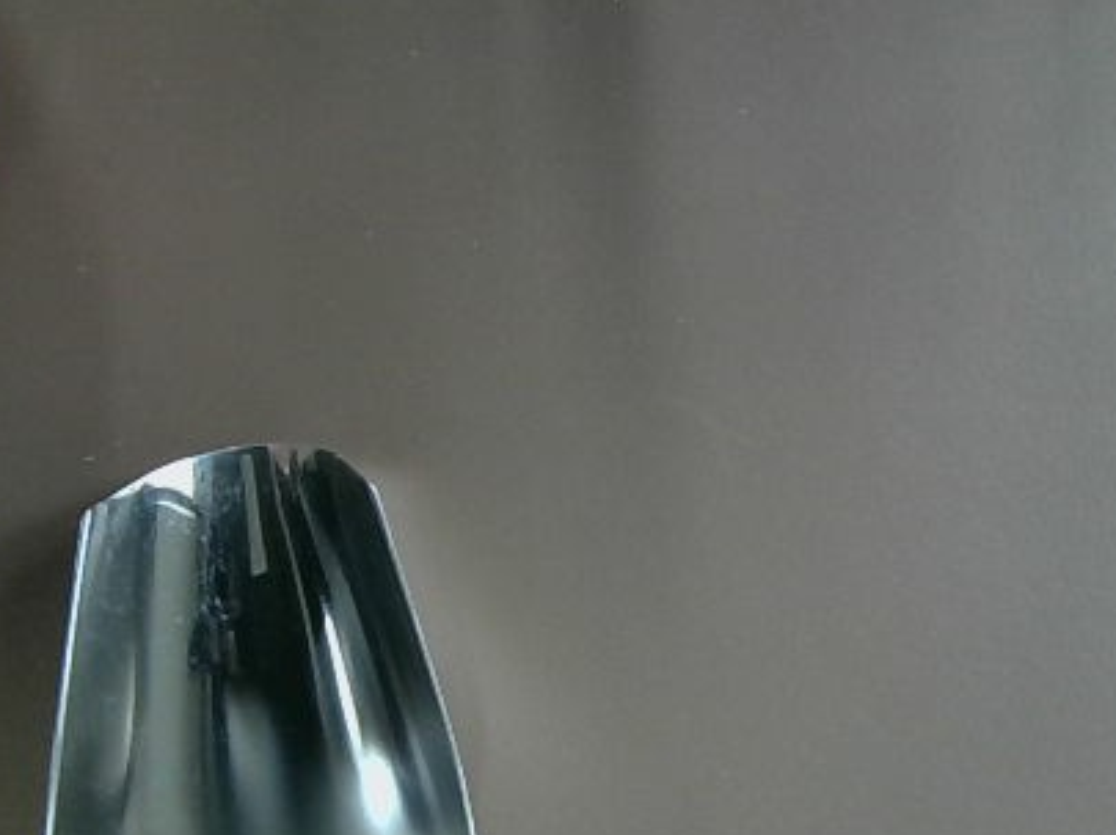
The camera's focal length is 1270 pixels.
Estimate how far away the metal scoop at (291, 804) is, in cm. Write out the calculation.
True size: about 9.6 cm
Edge pixels: (49, 788), (472, 816)
Apparent size = sqrt((472 - 49)^2 + (816 - 788)^2) = 424 px
Depth = focal length * true size / apparent size = 1270 * 9.6 / 424 = 28.8 cm
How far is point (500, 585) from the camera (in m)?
0.318
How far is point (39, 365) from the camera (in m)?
0.316
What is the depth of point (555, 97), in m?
0.312
